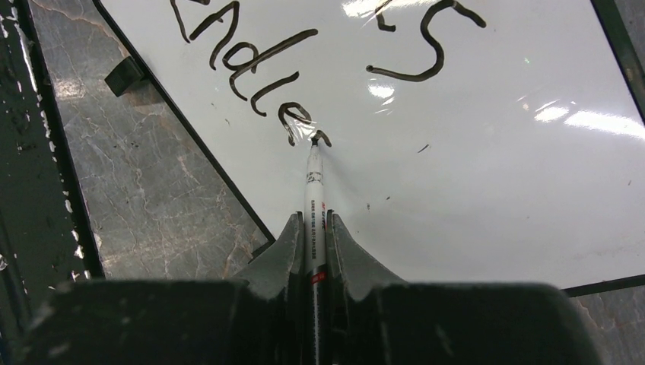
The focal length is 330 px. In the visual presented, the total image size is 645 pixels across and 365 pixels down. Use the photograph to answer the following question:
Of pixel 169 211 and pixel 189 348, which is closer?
pixel 189 348

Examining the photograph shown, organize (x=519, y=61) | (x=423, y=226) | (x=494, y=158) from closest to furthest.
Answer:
(x=519, y=61) < (x=494, y=158) < (x=423, y=226)

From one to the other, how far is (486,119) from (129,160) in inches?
8.91

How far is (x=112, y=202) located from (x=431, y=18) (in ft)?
0.756

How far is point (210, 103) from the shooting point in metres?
0.201

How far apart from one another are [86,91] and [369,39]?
0.195 m

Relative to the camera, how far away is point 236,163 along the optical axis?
0.703ft

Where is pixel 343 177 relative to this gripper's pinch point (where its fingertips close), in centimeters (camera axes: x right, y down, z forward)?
(1.5, -2.0, 4.1)

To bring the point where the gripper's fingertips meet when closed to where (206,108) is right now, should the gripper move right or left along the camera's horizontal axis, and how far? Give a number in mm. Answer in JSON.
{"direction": "left", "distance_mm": 69}

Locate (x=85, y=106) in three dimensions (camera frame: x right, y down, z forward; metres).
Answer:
(-0.161, -0.053, 0.222)

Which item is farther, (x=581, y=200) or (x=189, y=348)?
(x=581, y=200)

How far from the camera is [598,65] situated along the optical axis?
12.7 cm

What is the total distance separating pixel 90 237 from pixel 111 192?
3.5cm

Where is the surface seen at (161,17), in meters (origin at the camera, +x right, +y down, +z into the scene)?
(-0.092, -0.095, 0.188)

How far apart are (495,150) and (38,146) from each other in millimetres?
278

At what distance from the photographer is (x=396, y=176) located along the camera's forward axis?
178 millimetres

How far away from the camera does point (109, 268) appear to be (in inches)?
9.16

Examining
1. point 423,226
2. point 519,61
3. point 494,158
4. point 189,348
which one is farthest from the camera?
point 423,226

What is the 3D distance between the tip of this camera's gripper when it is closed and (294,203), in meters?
0.063

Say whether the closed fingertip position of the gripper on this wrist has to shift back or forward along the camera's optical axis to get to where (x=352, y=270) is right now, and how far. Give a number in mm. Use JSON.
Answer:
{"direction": "back", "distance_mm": 68}

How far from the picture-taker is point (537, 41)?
130 mm

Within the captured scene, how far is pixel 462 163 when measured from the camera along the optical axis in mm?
162

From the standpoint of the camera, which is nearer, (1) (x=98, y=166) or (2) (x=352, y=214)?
(2) (x=352, y=214)

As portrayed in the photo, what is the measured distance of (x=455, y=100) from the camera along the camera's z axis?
0.151 meters

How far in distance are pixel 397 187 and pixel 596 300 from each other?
324 millimetres

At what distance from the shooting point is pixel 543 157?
148 mm

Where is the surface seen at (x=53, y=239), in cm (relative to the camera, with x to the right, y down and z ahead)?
(-18.3, 3.8, 22.3)
